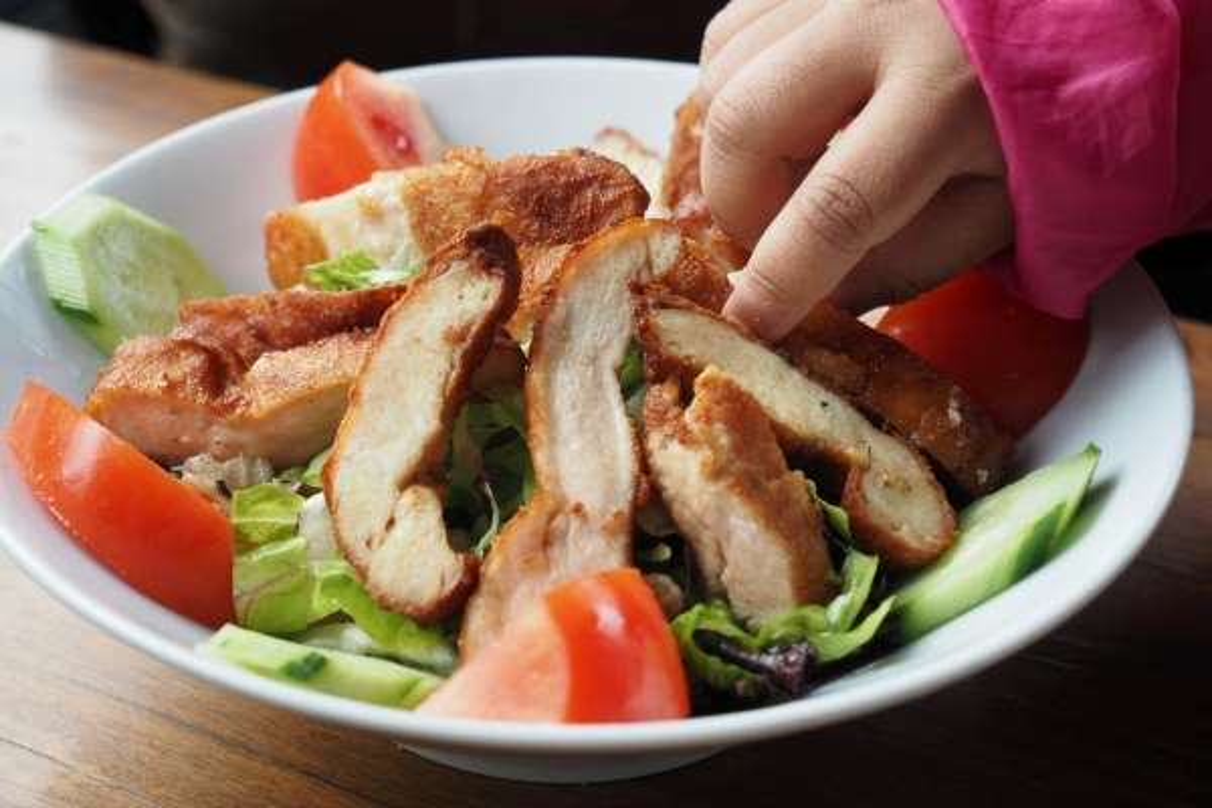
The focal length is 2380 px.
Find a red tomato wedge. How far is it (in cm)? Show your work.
Pixel: (576, 661)
Edges: (421, 708), (673, 639)
Span in pixels = √((673 - 421)² + (708 - 639)²) = 261 px
Actual span ≈ 5.3 cm
Depth = focal length · actual span / span in pixels = 2380 · 5.3 / 261 = 48.3 cm
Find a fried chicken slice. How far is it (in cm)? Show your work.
Pixel: (574, 431)
Edges: (473, 653), (635, 221)
Span in pixels = √((635 - 473)² + (653 - 221)²) = 461 px
Actual span ≈ 10.4 cm
Depth = focal length · actual span / span in pixels = 2380 · 10.4 / 461 = 53.7 cm
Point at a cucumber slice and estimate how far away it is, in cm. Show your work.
Pixel: (322, 667)
Edges: (203, 643), (431, 691)
Span in pixels = √((431 - 203)² + (691 - 643)²) = 233 px
Actual span ≈ 4.9 cm
Depth = focal length · actual span / span in pixels = 2380 · 4.9 / 233 = 50.1 cm
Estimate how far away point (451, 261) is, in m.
0.544
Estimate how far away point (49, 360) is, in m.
0.611
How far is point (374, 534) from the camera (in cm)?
52.4
